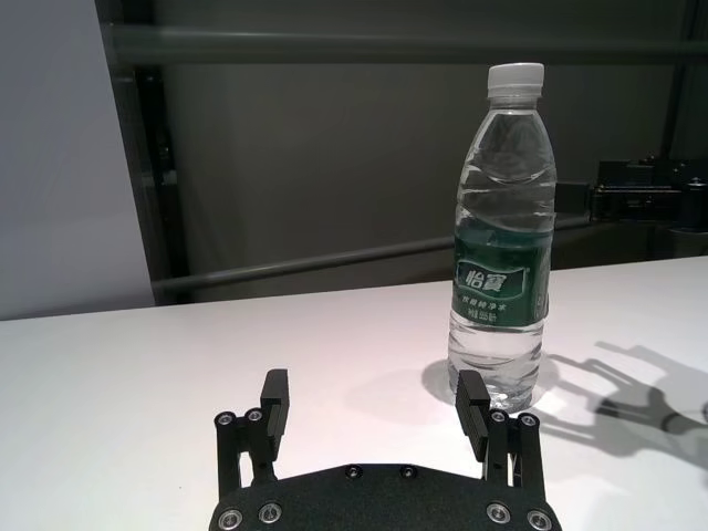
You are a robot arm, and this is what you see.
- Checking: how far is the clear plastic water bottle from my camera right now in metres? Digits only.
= 0.243
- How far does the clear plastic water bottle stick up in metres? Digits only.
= 0.211
